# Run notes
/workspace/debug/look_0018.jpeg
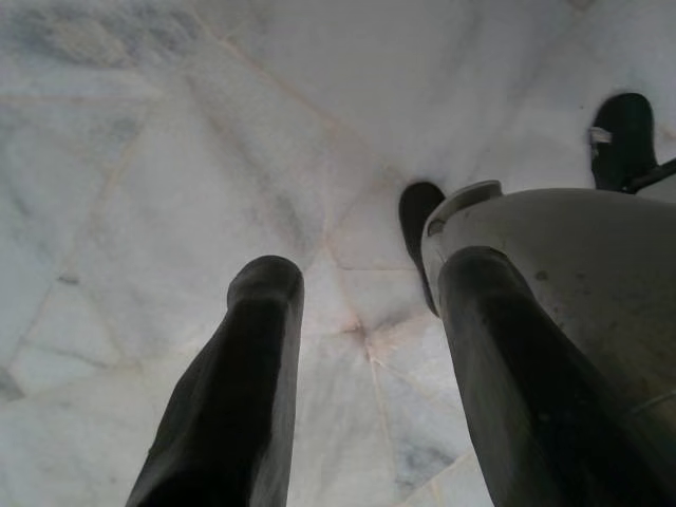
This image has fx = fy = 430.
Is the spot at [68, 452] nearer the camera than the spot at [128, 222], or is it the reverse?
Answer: The spot at [128, 222], it seems.
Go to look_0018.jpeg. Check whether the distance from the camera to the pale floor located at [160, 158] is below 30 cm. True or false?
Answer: false
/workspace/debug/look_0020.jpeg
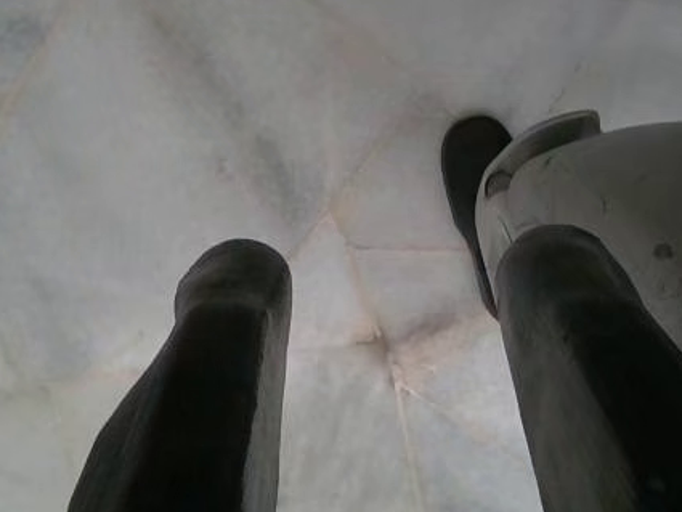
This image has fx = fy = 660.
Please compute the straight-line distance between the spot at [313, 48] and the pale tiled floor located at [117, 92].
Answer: Somewhere around 18.0 cm.
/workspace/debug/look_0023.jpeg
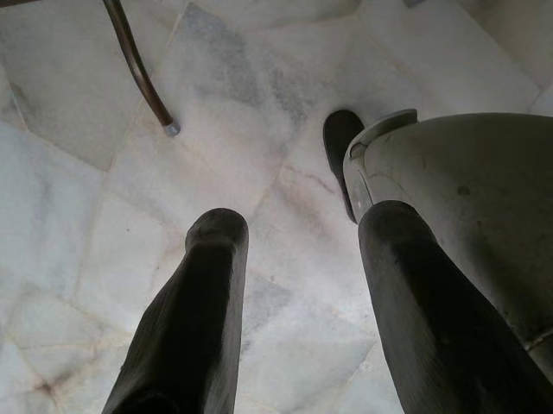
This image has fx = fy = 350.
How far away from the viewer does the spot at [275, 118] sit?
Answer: Roughly 59.0 cm.
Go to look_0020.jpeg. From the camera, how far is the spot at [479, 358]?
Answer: Around 61.4 cm.
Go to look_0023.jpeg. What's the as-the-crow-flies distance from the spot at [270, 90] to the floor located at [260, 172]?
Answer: Roughly 13.7 cm.
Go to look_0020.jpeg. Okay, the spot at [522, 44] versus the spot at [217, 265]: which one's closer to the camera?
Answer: The closer one is the spot at [217, 265].
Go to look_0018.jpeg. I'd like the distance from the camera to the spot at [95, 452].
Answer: 69.5 cm.
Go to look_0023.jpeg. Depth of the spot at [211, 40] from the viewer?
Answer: About 57.6 cm from the camera.
